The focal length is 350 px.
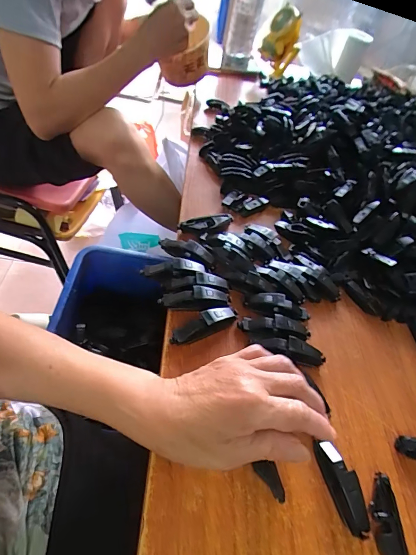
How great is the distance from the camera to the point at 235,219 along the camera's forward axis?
1.725 ft

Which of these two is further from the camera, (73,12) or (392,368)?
(73,12)

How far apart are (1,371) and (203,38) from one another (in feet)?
2.339

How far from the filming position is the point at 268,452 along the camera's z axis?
26.6cm

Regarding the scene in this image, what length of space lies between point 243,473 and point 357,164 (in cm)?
49.2

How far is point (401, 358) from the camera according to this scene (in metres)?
0.416

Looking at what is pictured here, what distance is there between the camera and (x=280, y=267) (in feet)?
1.470

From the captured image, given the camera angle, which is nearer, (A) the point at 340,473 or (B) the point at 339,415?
(A) the point at 340,473

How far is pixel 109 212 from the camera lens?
4.320 ft

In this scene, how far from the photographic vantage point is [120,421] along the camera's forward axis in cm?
27.3

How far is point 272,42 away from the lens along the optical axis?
877 millimetres

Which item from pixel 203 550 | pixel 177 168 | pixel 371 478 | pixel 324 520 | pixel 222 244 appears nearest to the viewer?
pixel 203 550

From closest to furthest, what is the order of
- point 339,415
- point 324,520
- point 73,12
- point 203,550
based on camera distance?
1. point 203,550
2. point 324,520
3. point 339,415
4. point 73,12

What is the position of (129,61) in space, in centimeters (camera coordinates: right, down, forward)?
(-13.7, -37.5, 60.7)

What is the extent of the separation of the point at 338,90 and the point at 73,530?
3.111ft

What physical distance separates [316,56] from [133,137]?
0.772 meters

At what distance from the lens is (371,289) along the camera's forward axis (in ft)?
1.490

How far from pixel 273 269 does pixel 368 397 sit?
0.177 meters

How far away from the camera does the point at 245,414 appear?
25.3 cm

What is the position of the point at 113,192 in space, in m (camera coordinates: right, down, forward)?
(-0.271, -0.246, 1.008)

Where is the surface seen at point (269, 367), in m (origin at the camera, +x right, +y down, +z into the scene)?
(0.052, 0.076, 0.298)

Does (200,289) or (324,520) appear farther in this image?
(200,289)

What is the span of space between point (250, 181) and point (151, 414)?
0.399m
